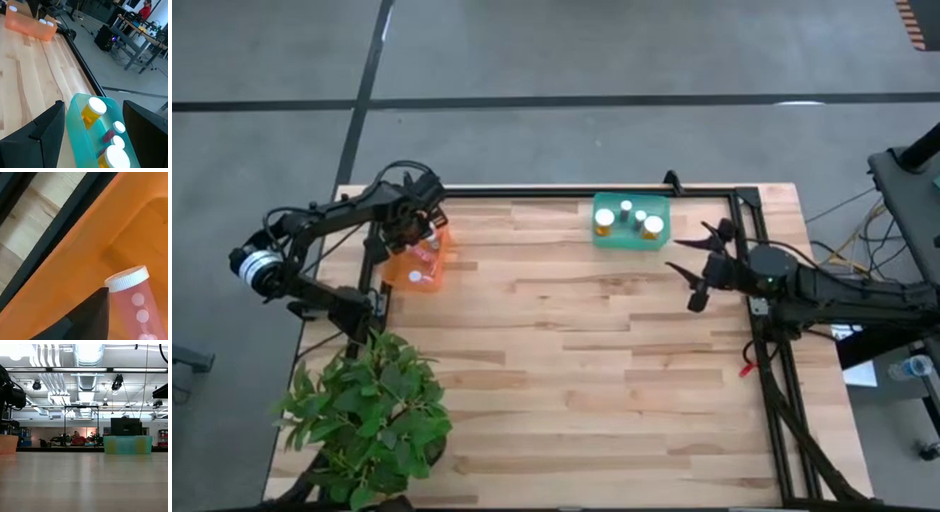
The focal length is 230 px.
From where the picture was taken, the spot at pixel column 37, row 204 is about 15.9cm away.
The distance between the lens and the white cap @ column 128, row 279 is 11.2cm.
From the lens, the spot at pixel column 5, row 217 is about 16.3cm away.
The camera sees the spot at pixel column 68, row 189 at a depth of 15.3cm.
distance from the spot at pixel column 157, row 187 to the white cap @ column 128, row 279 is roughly 6.5cm
